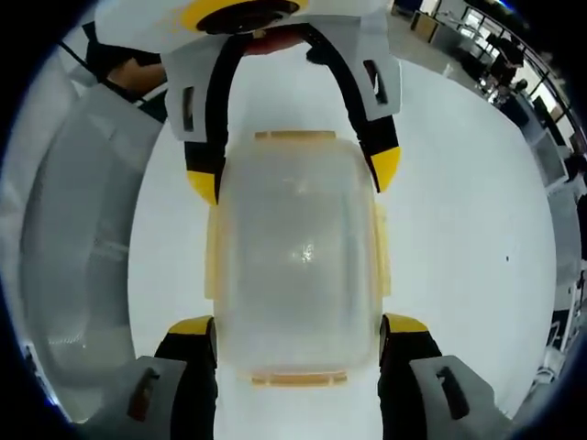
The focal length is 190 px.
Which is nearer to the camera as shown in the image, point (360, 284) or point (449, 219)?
point (360, 284)

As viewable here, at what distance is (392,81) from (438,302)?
0.233m

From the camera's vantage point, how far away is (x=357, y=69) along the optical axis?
64 mm

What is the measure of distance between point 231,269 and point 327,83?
311 millimetres

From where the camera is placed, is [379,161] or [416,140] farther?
[416,140]

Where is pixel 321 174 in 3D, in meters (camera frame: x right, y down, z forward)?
(0.020, -0.041, 0.149)

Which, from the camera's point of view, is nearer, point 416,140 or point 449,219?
point 449,219

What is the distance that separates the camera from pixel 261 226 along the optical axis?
14.1cm

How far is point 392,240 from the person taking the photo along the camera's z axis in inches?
7.61

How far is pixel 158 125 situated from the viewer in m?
0.237

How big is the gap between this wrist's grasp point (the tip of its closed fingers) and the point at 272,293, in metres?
0.028

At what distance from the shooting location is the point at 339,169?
150 mm

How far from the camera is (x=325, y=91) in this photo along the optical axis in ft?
0.822

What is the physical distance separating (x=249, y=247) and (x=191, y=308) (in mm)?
114

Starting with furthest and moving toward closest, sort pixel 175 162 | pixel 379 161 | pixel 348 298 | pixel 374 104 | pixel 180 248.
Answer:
pixel 175 162 > pixel 180 248 > pixel 348 298 > pixel 379 161 > pixel 374 104

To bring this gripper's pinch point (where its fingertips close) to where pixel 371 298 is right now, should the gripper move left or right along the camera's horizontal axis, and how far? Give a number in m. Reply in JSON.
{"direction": "right", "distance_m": 0.043}

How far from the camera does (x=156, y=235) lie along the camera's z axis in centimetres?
19.4

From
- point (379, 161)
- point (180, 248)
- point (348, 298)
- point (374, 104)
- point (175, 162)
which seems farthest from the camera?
point (175, 162)

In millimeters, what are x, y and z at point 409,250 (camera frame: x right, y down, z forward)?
(128, 28, 191)

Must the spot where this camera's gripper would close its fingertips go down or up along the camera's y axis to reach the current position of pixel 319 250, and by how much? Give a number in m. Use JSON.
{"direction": "up", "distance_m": 0.038}

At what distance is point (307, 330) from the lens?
0.122 m

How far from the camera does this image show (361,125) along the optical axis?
0.302 ft

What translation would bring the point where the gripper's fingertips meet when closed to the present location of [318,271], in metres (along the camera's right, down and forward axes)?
(0.005, -0.023, 0.006)

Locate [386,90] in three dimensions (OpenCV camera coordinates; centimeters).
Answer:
(4.5, -6.8, 7.2)

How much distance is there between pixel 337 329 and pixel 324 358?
25 millimetres

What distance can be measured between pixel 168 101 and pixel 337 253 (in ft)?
0.490
